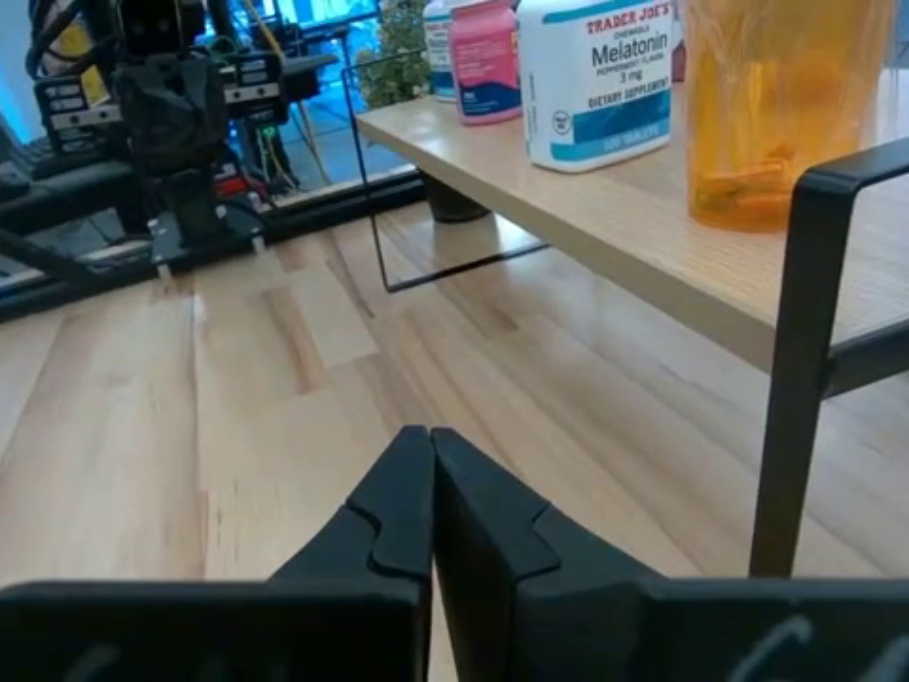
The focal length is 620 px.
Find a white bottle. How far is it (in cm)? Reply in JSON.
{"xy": [593, 46], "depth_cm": 21.0}
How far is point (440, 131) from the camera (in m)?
0.353
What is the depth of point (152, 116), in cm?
43.5
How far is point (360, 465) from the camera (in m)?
0.341
